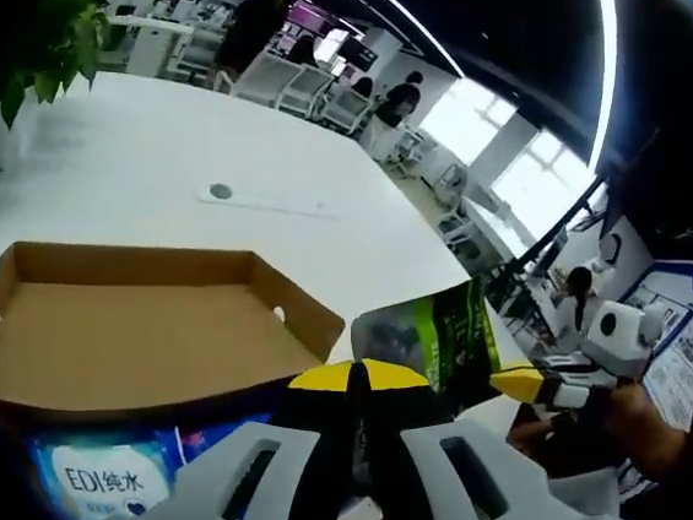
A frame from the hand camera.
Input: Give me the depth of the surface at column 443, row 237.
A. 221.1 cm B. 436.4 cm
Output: A.
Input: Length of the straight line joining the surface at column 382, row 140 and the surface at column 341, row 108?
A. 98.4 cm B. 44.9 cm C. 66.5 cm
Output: A.
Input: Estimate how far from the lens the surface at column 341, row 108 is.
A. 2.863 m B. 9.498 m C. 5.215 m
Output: A.
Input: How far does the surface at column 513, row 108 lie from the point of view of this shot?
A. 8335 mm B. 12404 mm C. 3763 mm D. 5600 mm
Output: C.
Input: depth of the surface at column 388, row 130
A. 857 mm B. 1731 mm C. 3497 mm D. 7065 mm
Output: C.
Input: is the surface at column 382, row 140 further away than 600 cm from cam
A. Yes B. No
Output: B.
